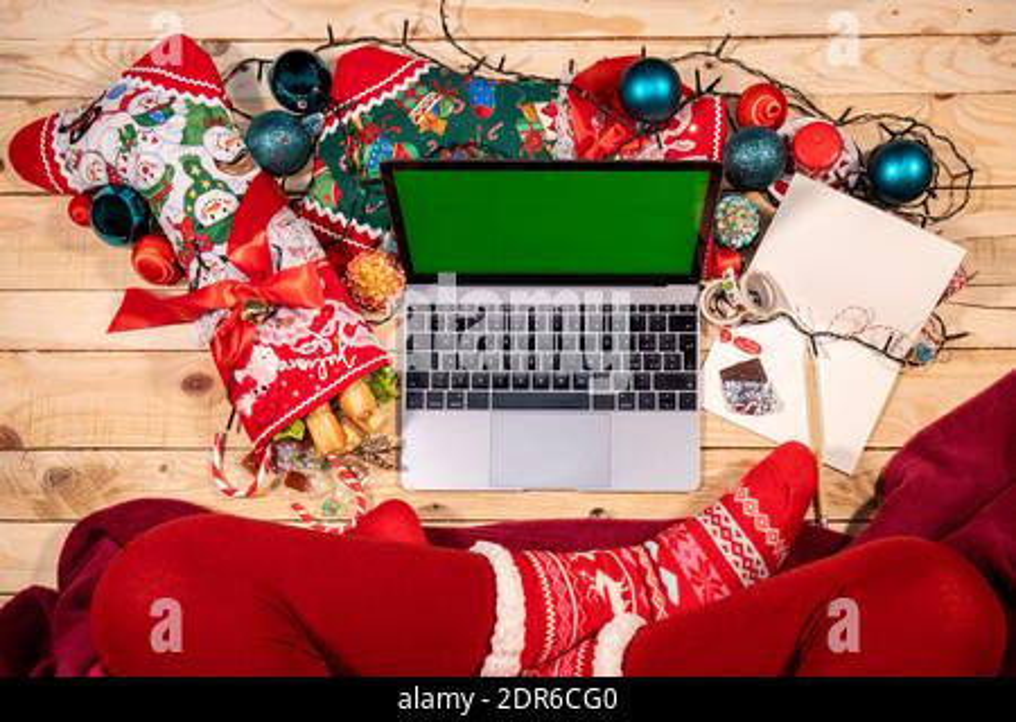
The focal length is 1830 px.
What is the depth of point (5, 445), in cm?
167.4
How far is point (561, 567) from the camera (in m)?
1.604
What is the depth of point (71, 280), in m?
1.689
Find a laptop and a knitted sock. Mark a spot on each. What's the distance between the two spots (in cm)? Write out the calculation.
Laptop: at (549, 323), depth ≈ 162.8 cm
Knitted sock: at (644, 574), depth ≈ 162.2 cm
Gap across the image ≈ 23.7 cm
Depth gap = 162.8 - 162.2 = 0.6 cm
Distance = √(gap across the image² + depth gap²) = √(23.7² + 0.6²) = 23.7 cm
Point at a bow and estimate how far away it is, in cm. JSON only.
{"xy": [233, 292], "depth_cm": 159.0}
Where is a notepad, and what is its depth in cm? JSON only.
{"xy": [838, 296], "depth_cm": 165.4}
